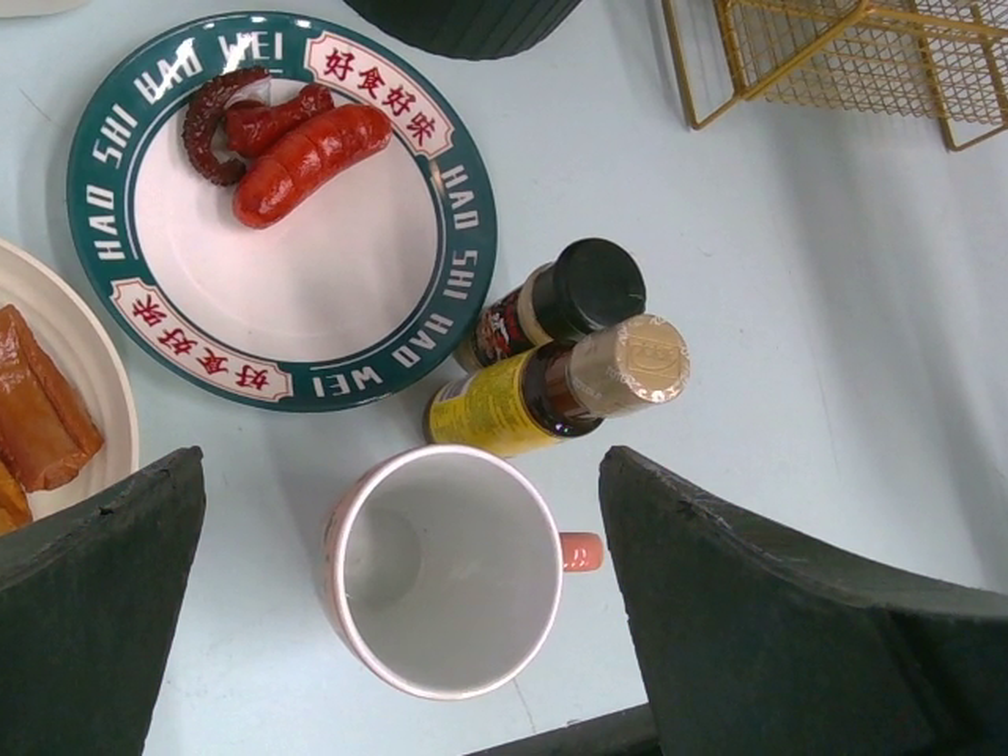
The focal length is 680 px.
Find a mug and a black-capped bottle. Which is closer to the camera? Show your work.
Mug: pixel (444, 570), depth ≈ 29.2 cm
Black-capped bottle: pixel (564, 300), depth ≈ 25.7 cm
Comparison: 25.7 < 29.2
Answer: black-capped bottle
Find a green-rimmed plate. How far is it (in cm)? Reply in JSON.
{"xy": [334, 270], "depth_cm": 33.4}
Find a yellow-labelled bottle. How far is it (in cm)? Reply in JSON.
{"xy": [555, 378], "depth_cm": 23.2}
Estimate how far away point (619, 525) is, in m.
0.135
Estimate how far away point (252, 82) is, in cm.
32.0
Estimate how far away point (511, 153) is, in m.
0.389
